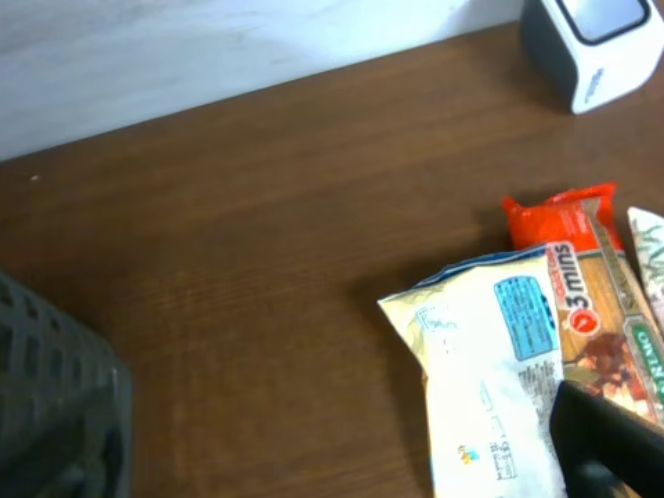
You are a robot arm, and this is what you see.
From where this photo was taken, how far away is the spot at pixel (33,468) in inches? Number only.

2.8

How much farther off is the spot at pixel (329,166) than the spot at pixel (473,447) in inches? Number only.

5.7

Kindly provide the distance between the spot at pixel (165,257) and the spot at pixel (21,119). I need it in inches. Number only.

9.3

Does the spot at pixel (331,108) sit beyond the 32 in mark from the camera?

No.

